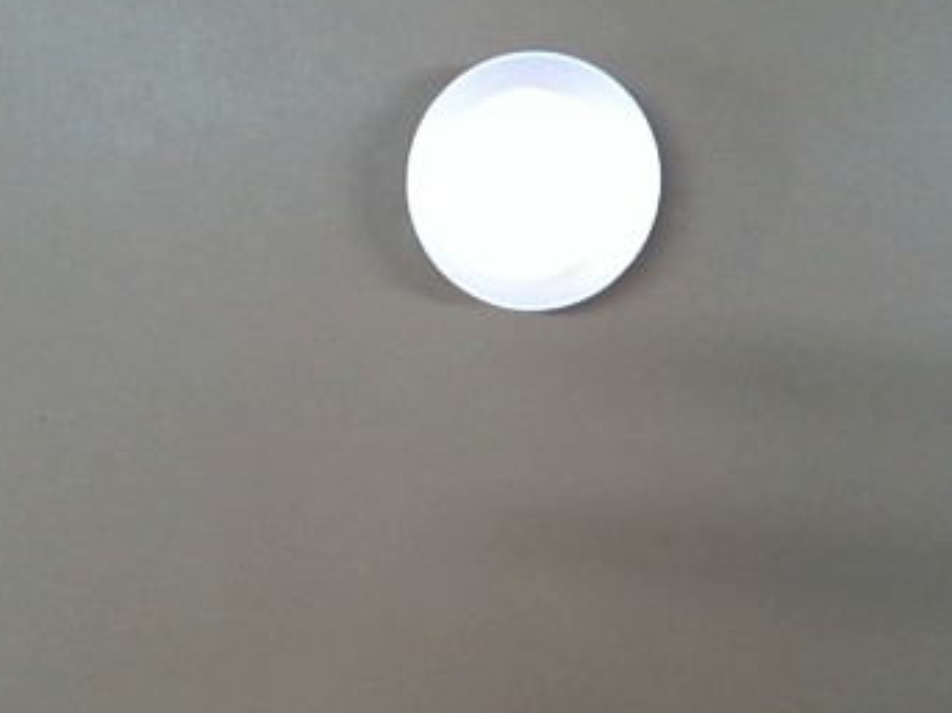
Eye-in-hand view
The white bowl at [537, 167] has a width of 12.4 cm.
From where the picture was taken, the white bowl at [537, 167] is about 53.8 cm away.
